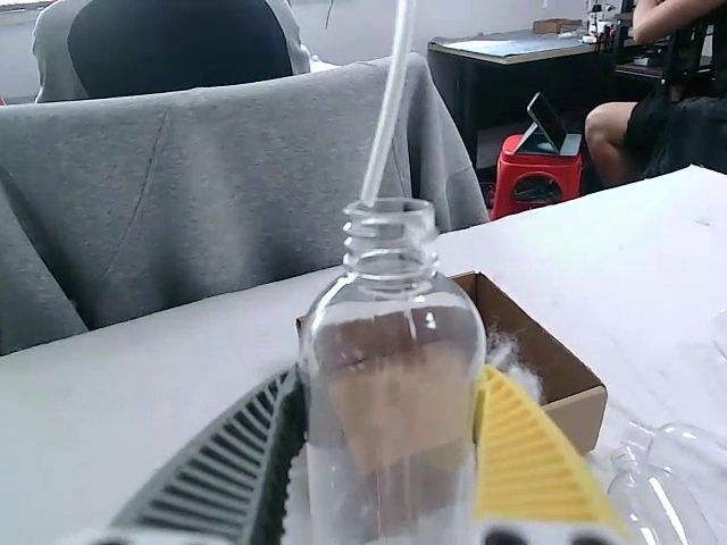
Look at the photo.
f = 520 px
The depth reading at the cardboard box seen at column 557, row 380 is 316 mm.
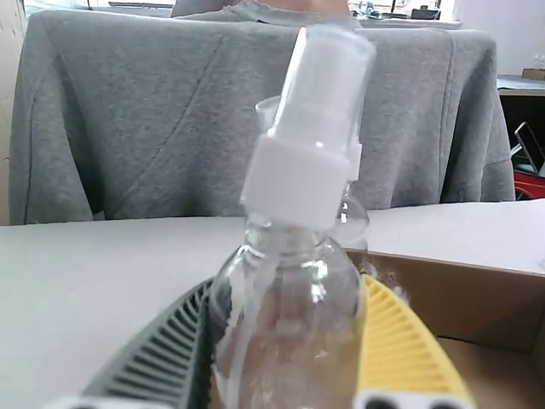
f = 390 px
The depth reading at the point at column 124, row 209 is 407 mm.
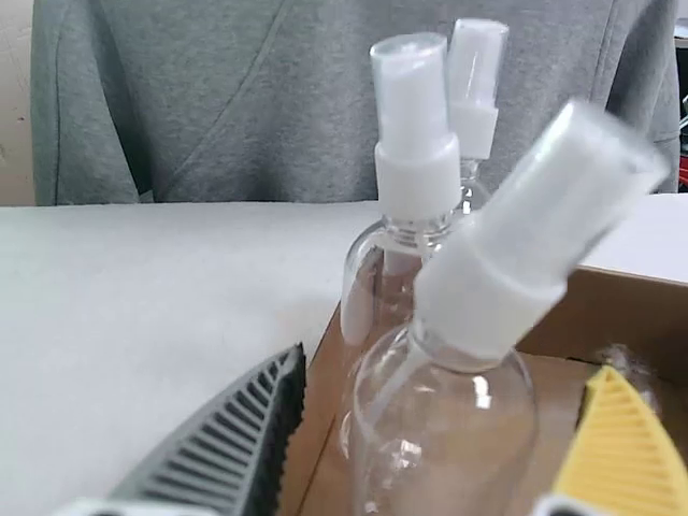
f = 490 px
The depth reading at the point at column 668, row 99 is 410 mm.
